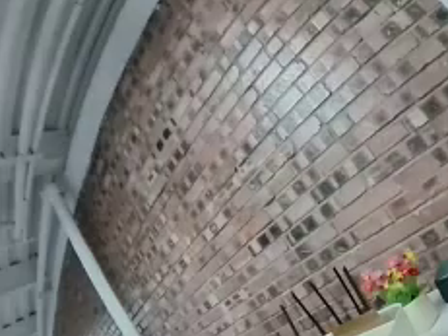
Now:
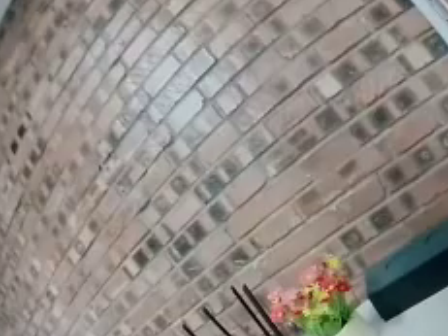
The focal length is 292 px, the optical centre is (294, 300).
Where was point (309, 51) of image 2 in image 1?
[403, 89]
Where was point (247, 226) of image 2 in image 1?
[349, 222]
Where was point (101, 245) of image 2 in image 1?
[232, 228]
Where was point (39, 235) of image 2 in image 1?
[179, 216]
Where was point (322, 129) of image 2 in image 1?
[411, 151]
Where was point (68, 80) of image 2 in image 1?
[208, 98]
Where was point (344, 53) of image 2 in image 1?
[430, 91]
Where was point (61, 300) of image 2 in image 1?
[191, 267]
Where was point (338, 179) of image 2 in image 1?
[422, 191]
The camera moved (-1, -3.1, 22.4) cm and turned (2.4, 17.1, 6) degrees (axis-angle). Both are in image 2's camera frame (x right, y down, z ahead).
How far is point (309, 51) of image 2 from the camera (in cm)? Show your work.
Same point in image 1: (403, 89)
Lens distortion: too large to triangulate
Depth ≈ 50.1 cm
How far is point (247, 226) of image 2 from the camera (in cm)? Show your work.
Same point in image 1: (349, 222)
Lens distortion: small
With the camera's turn undone = (349, 222) rotated by (-2.4, -17.1, -6) degrees = (253, 235)
Shift in y = 235 - 226 = 9 px, too small to triangulate
Depth ≈ 68.1 cm
